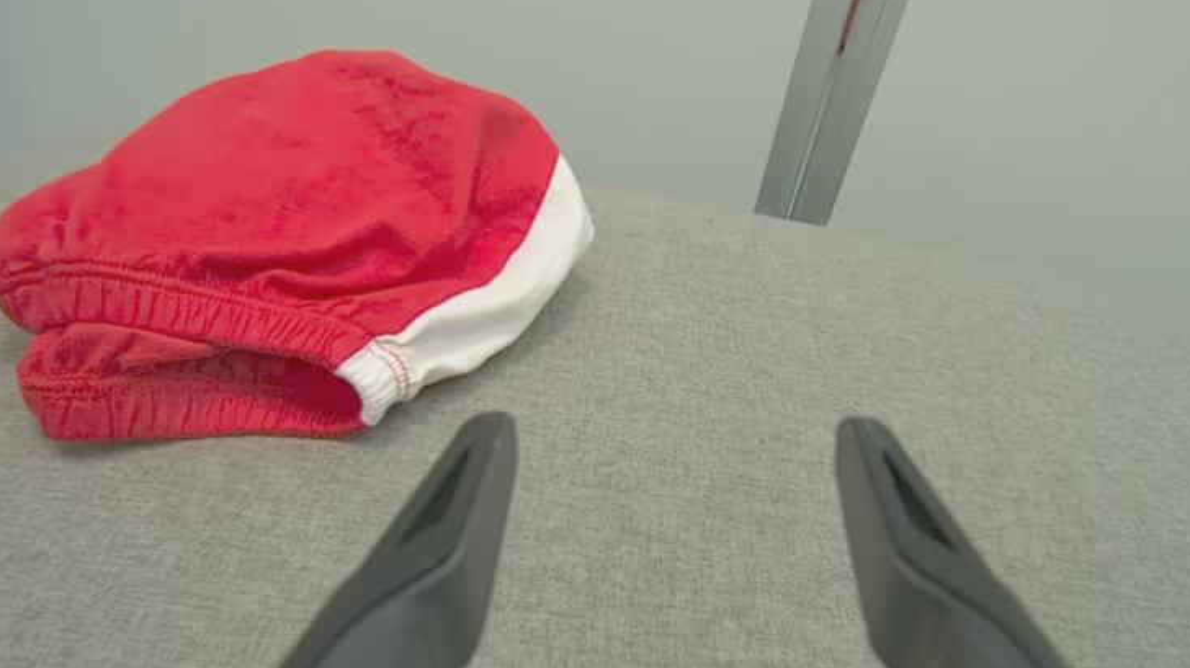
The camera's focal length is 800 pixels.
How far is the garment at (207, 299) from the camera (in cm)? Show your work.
Actual size ~ 18.2 cm
Endpoints: (25, 400), (533, 120)
Size in pixels = sqrt((533 - 25)**2 + (400 - 120)**2) = 580 px
Distance from the camera = focal length * actual size / size in pixels = 800 * 18.2 / 580 = 25.1 cm
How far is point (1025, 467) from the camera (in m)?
0.276
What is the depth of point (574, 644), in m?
0.193
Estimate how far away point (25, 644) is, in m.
0.170
